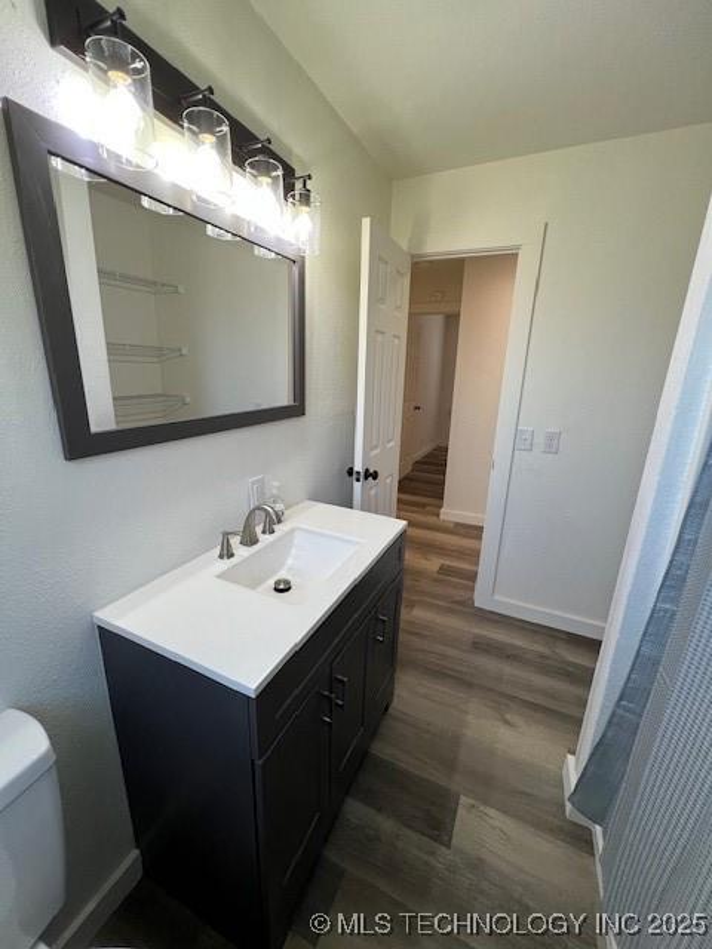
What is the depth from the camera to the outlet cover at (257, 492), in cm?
140.0
